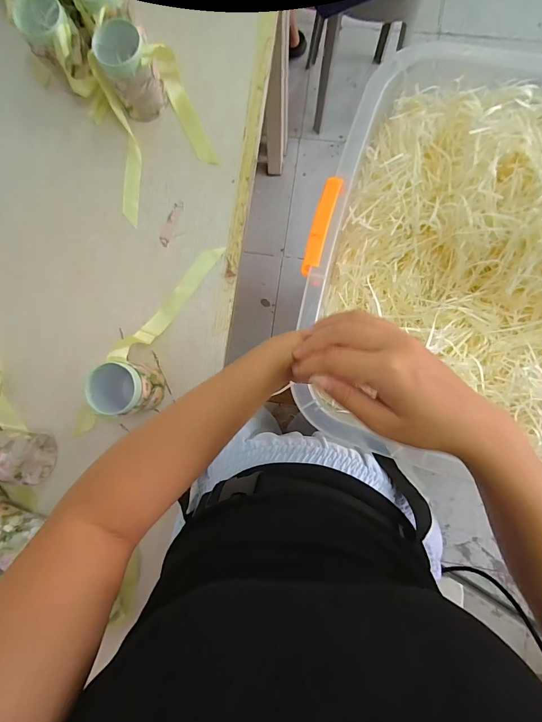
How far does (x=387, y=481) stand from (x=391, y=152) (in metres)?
0.41

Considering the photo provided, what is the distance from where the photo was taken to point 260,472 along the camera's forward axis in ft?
1.16

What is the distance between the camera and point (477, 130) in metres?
0.41

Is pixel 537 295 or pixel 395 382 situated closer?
pixel 395 382

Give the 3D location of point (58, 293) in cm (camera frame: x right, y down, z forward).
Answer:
(-32.9, -10.5, 53.9)

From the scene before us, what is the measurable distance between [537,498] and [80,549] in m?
0.29

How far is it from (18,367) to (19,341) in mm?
41

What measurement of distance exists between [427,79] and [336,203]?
0.20 m

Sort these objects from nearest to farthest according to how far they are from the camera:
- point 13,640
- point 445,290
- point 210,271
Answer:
point 13,640 < point 445,290 < point 210,271

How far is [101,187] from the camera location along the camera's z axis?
541 mm

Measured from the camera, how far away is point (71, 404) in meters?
0.54

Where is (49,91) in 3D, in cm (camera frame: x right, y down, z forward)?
(-35.4, -43.2, 55.8)

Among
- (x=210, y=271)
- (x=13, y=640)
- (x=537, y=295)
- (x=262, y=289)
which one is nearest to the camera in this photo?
(x=13, y=640)

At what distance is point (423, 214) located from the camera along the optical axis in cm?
44.7

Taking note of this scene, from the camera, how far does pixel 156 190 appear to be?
0.55m

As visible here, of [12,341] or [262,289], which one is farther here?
[262,289]

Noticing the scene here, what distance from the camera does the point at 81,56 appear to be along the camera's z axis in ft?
1.70

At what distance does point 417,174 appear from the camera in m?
0.43

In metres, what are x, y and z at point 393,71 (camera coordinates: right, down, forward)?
(0.149, -0.352, 0.423)

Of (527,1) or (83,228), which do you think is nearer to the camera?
(83,228)

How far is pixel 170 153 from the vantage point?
1.794 feet

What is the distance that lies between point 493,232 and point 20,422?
2.359 ft

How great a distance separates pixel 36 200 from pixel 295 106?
1.11 metres
